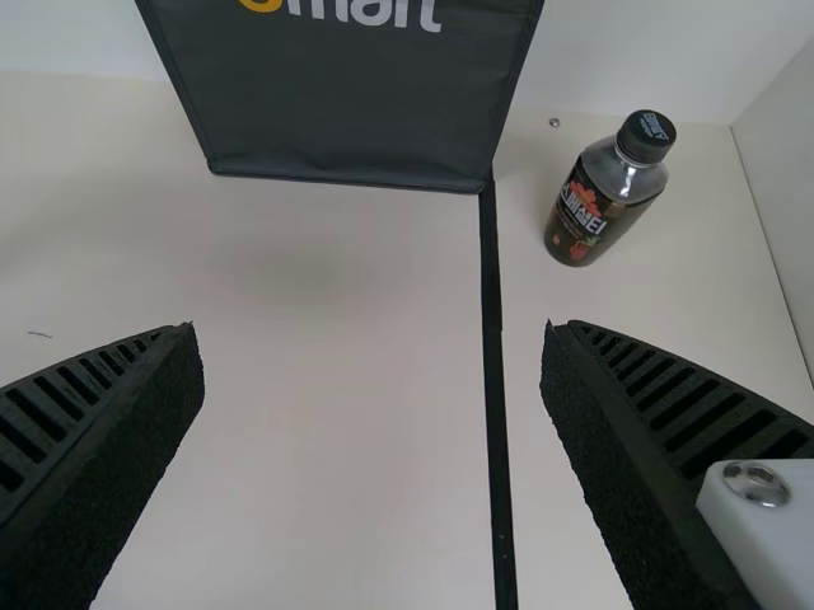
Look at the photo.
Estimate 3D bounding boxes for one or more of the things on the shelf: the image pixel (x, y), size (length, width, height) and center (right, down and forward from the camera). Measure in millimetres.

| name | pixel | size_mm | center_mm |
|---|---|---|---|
| dark plastic bottle | [616, 178] | [63, 52, 164] | [171, -88, 439] |

